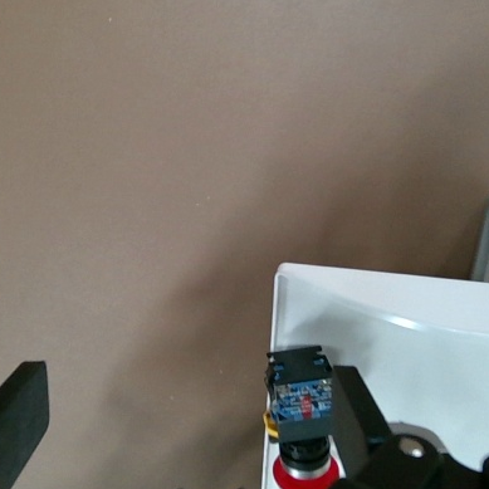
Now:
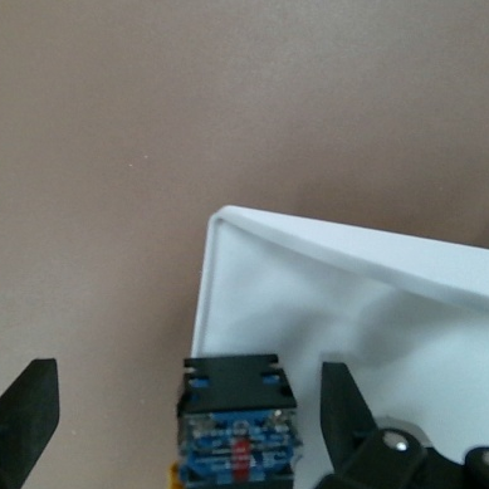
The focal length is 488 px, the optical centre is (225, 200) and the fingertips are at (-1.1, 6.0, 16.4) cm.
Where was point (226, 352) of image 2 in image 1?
[291, 346]
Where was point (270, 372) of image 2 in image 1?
[318, 357]
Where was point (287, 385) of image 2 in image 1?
[328, 364]
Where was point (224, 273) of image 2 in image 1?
[286, 302]
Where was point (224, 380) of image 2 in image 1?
[292, 365]
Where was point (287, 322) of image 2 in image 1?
[327, 326]
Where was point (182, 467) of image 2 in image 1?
[275, 413]
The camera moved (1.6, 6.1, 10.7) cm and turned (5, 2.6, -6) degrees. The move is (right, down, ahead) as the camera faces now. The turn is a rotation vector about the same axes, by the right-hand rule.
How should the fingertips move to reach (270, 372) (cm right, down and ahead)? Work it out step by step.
In image 1: (318, 357)
Lens distortion: too large to triangulate
Depth by eye ≈ 16.4 cm
Right of the camera = (x - centre x) × depth / focal length = (270 - 225) × 16.4 / 488 = 1.5 cm
Down from the camera = (y - centre y) × depth / focal length = (372 - 200) × 16.4 / 488 = 5.8 cm
Offset = (right, down, depth) - fingertips = (1.5, 5.8, 16.4) - (-1.1, 6.0, 16.4) = (2.6, -0.2, 0.0) cm
Is that point where the fingertips would close? maybe
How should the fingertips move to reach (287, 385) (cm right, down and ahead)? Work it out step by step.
In image 1: (328, 364)
Lens distortion: small, but the parallax is too slight for a reliable depth
Depth by eye ≈ 15.9 cm
Right of the camera = (x - centre x) × depth / focal length = (287 - 225) × 15.9 / 488 = 2.0 cm
Down from the camera = (y - centre y) × depth / focal length = (385 - 200) × 15.9 / 488 = 6.0 cm
Offset = (right, down, depth) - fingertips = (2.0, 6.0, 15.9) - (-1.1, 6.0, 16.4) = (3.1, 0.0, -0.5) cm
Is that point where the fingertips would close? maybe
